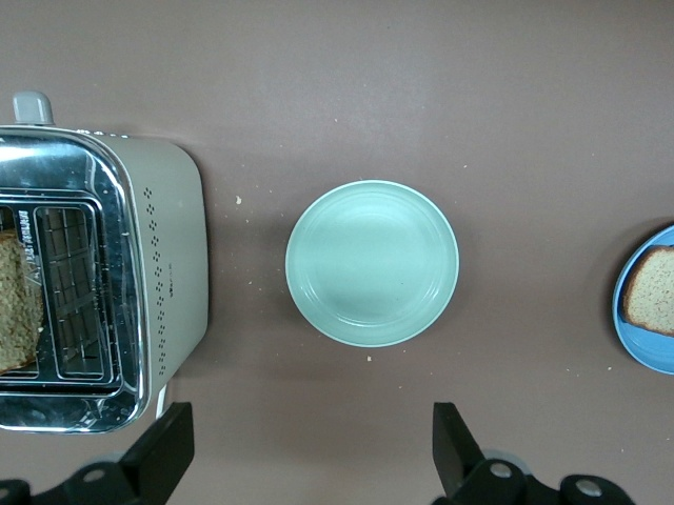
Between the spot at pixel <561, 137> and the spot at pixel <95, 377>, the lens is nearest to the spot at pixel <95, 377>.
Between the spot at pixel <117, 275> and the spot at pixel <260, 170>, the lens is nearest to the spot at pixel <117, 275>.
The distance separating the spot at pixel <561, 137> and the spot at pixel <117, 275> is roughly 47.1 cm.
